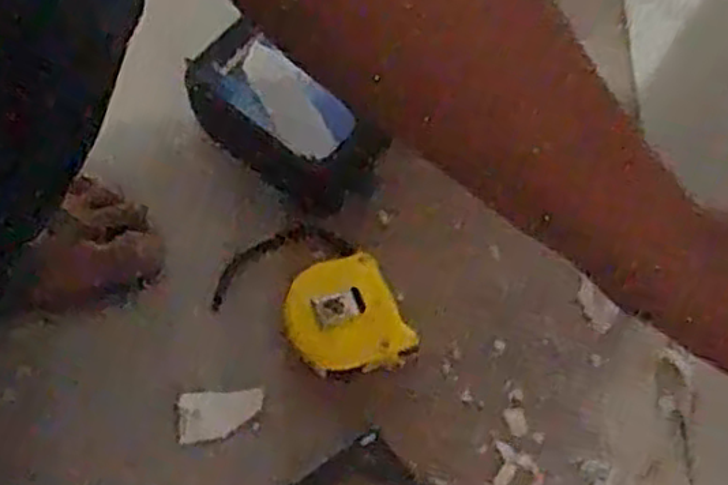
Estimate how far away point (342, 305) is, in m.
0.574
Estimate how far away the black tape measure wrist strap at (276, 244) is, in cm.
62.0
